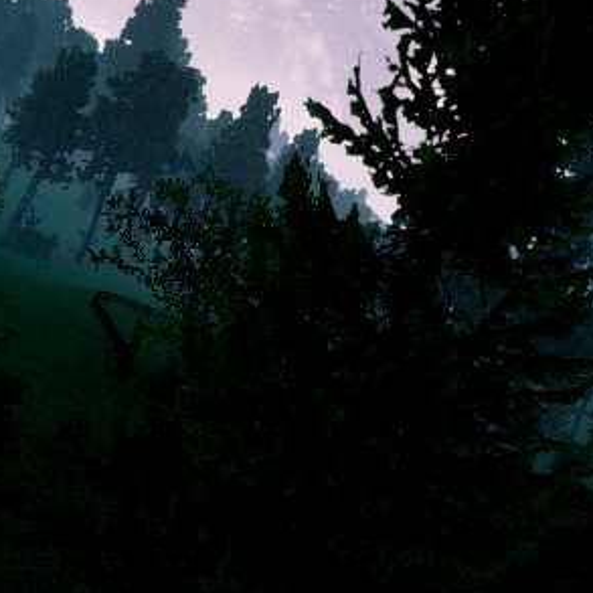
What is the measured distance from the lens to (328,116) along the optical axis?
1082 cm

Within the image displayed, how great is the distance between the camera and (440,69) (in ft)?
40.2

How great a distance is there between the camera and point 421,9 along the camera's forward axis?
486 inches

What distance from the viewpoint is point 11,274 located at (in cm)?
7607

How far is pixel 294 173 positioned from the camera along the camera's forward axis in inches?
426

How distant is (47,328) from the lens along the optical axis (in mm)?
55093

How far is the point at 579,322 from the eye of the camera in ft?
30.9
